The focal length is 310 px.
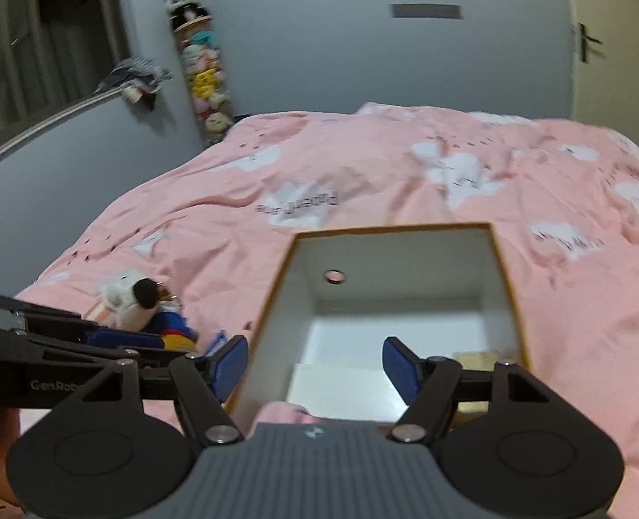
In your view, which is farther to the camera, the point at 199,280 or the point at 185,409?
the point at 199,280

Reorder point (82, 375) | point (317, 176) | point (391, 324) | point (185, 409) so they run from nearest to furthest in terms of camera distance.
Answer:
point (185, 409) < point (82, 375) < point (391, 324) < point (317, 176)

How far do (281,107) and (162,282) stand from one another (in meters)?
1.88

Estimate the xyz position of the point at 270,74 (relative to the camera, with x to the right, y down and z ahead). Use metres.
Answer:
(-0.323, -1.233, 1.848)

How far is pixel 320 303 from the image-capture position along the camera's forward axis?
1.362 ft

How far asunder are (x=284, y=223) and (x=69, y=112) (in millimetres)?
1409

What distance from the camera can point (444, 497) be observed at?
3.7cm

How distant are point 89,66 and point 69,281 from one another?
1.73 m

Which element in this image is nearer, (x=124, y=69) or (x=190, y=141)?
(x=124, y=69)

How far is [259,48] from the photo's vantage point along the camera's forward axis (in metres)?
1.74

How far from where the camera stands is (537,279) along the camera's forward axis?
14.32 inches

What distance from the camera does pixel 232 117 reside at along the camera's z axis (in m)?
2.07

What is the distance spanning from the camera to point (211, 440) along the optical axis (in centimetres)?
5.1

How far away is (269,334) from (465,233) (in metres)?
0.22

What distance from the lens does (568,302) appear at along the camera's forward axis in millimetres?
248

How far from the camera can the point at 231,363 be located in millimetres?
106

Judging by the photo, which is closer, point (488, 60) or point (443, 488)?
point (443, 488)

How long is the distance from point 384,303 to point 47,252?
1.50 metres

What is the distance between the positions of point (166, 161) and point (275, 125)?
1.21m

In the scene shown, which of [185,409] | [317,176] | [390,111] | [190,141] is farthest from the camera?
[190,141]

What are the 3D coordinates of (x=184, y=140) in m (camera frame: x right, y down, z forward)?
(-0.921, -0.824, 1.938)

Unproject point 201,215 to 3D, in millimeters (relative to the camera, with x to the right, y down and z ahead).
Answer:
(-218, -82, 559)

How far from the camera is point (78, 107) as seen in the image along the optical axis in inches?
43.92
